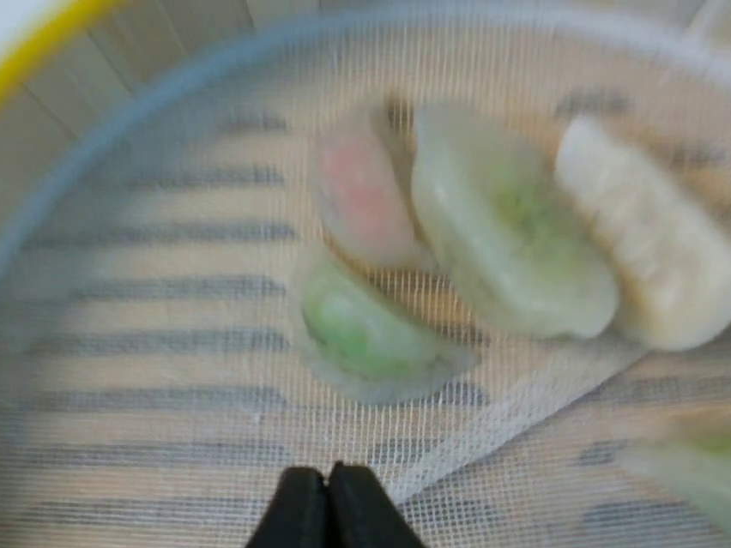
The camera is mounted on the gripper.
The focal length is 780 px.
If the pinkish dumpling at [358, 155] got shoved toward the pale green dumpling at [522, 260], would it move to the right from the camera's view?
yes

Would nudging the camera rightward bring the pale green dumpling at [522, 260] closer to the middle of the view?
yes

